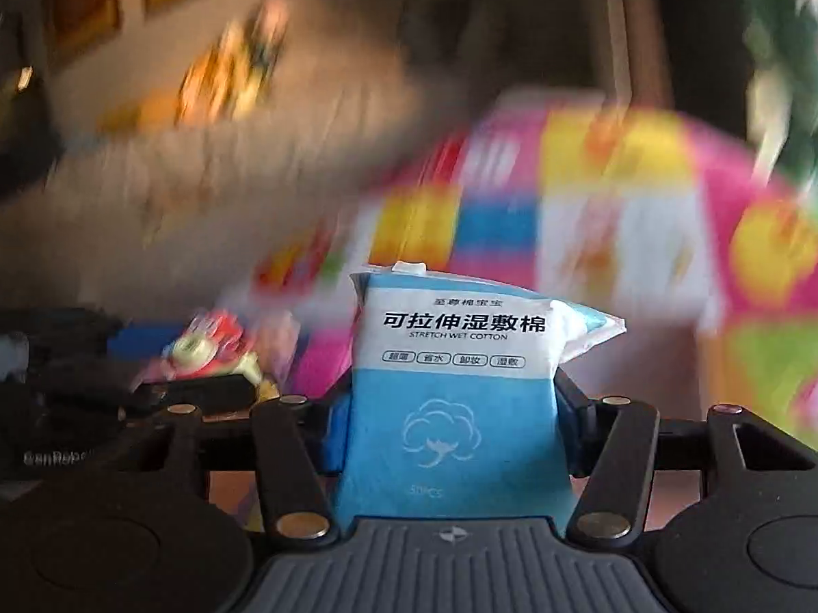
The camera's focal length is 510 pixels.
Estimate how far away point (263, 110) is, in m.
1.476
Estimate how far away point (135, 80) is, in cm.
180.4
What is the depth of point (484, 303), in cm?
12.1
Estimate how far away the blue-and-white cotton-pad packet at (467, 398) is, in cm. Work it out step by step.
Actual size ≈ 4.5 cm
Edges: (349, 392), (556, 403)
Apparent size = √((556 - 349)² + (403 - 392)²) = 207 px
Distance = focal length × actual size / apparent size = 510 × 4.5 / 207 = 11.1 cm
